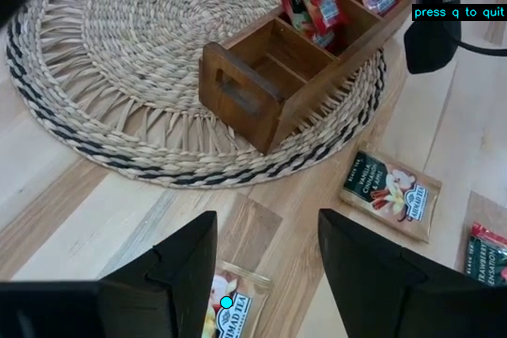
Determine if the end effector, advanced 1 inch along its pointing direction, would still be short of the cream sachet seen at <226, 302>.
yep
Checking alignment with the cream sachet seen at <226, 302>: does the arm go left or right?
left
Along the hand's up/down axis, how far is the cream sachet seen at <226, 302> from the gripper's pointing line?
down: 3.6 inches
